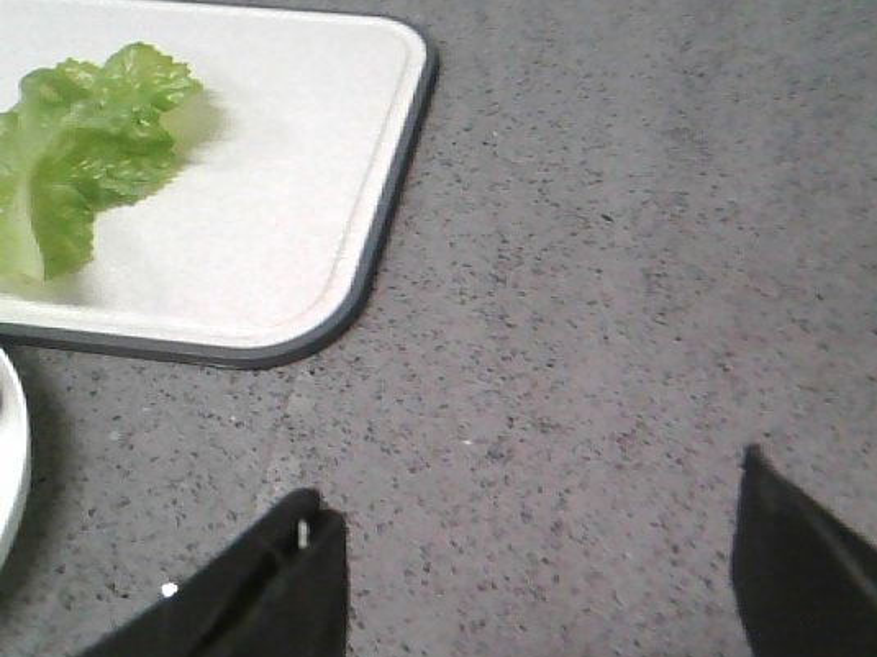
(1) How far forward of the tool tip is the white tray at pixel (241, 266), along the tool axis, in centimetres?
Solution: 24.0 centimetres
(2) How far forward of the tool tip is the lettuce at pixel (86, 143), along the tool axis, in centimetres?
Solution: 28.1 centimetres
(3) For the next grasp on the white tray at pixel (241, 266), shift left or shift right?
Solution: left
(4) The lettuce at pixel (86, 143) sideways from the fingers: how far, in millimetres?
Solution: left: 205 millimetres
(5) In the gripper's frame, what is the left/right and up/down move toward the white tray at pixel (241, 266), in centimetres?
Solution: left: 12.6 centimetres / down: 3.1 centimetres
